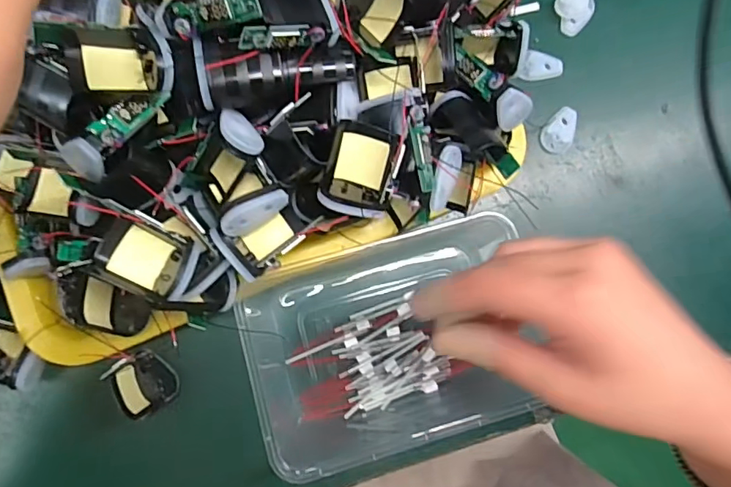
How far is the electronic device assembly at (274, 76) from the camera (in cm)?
24.9
